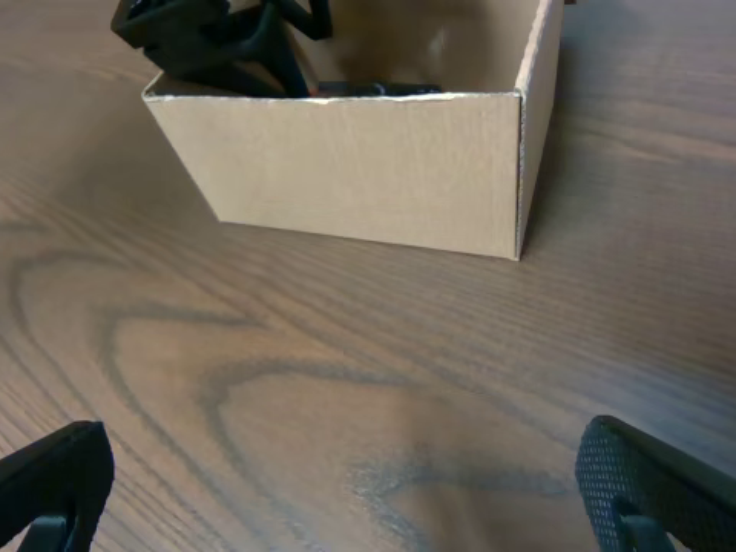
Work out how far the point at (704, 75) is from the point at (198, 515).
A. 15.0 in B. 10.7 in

A.

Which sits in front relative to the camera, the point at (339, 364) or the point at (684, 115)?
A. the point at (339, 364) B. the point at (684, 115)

A.

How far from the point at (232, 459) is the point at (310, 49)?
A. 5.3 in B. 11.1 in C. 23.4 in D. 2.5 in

B.

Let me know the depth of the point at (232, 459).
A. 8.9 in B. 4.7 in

A.

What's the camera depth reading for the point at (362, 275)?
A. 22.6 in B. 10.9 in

B.

